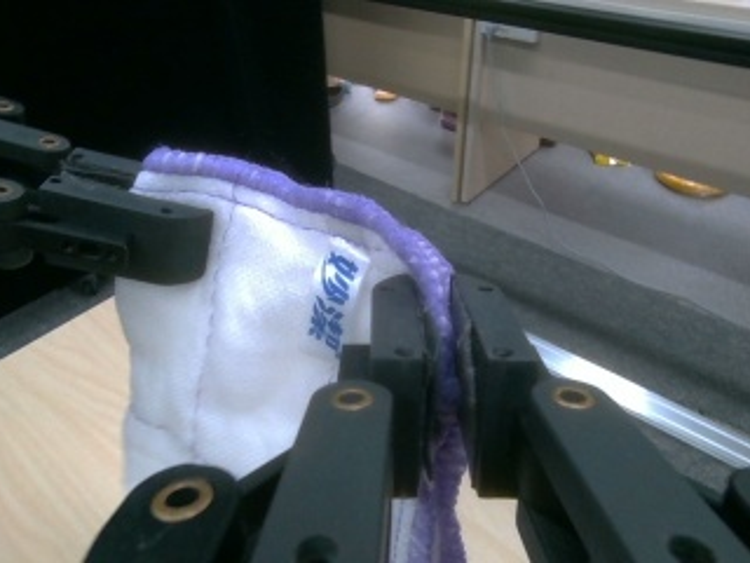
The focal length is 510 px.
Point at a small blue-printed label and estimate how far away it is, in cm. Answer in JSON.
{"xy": [341, 270], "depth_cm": 11.3}
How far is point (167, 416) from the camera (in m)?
0.160
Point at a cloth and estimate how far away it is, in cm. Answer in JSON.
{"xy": [237, 334], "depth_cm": 13.3}
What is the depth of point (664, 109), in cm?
125.6
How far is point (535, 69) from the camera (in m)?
1.414
